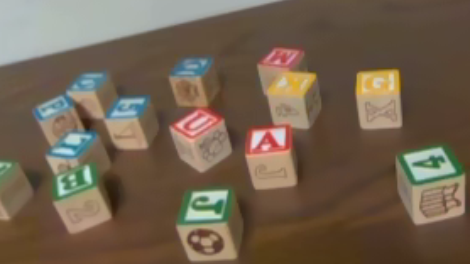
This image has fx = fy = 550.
Question: With the cube at 80,198 as the goal, is the required motion of the block at 430,170 to the left or to the right in the image?
Answer: left

Question: Is the cube at 80,198 slimmer than 2 cm?
Answer: no

